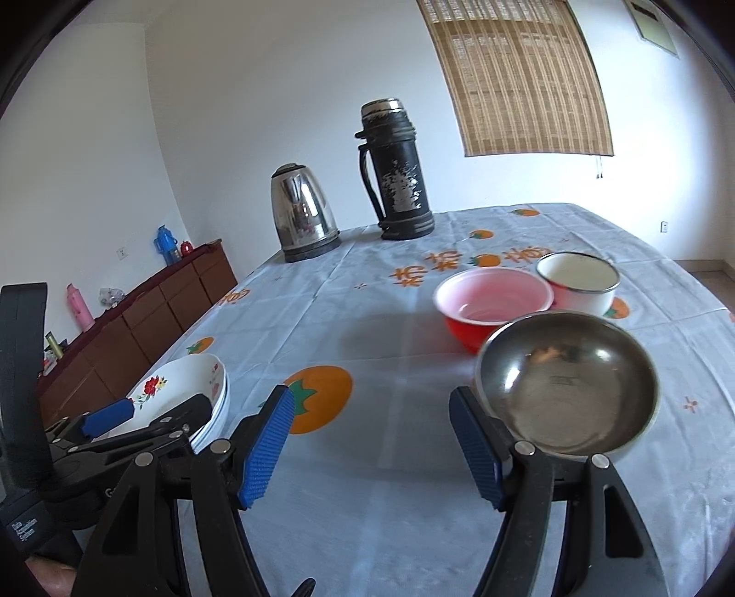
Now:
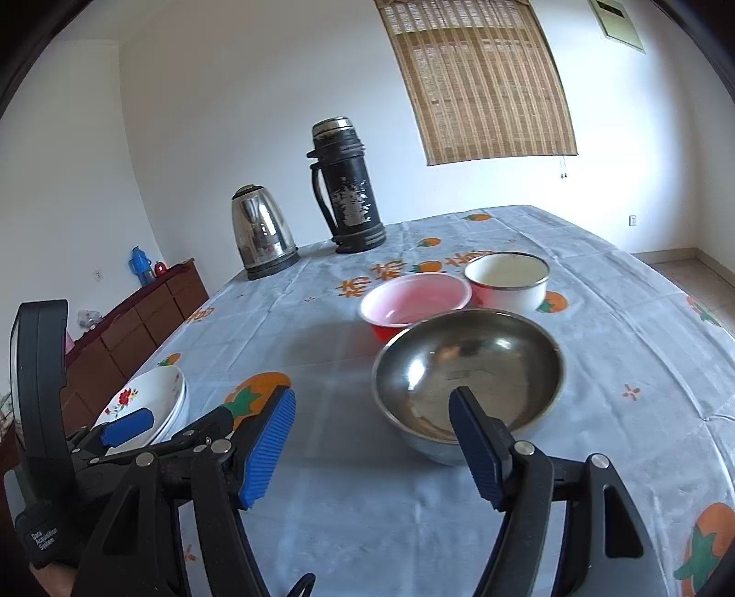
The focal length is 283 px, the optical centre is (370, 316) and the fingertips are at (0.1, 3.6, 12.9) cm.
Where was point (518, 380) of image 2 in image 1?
[613, 391]
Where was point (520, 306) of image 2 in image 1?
[594, 311]
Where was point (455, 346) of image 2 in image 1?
[550, 349]
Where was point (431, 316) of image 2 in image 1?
[522, 315]
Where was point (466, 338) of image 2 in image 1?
[561, 342]
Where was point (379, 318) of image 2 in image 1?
[454, 311]
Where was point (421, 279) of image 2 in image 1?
[493, 273]
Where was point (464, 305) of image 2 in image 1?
[548, 306]
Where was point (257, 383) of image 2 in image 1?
[309, 377]
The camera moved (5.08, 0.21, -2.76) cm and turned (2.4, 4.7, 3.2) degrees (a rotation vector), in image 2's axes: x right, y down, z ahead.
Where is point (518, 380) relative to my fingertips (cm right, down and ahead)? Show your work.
Match in image 1: (613, 391)
Lens distortion: too large to triangulate
Depth by eye: about 17.7 cm
Right of the camera: about 10.5 cm
Down from the camera: about 4.5 cm
From the fingertips = (right, down, depth) - fingertips = (10.5, 4.5, 17.7) - (0.1, 3.6, 12.9) = (10.4, 0.9, 4.8) cm
Between the fingers? no
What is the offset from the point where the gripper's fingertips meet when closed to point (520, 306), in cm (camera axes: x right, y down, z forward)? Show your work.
Match in image 1: (594, 311)
Lens distortion: too large to triangulate
Depth by eye: about 27.2 cm
Right of the camera: about 16.1 cm
Down from the camera: about -1.0 cm
From the fingertips = (right, down, depth) - fingertips = (16.1, -1.0, 27.2) - (0.1, 3.6, 12.9) = (16.0, -4.6, 14.3) cm
Between the fingers? no
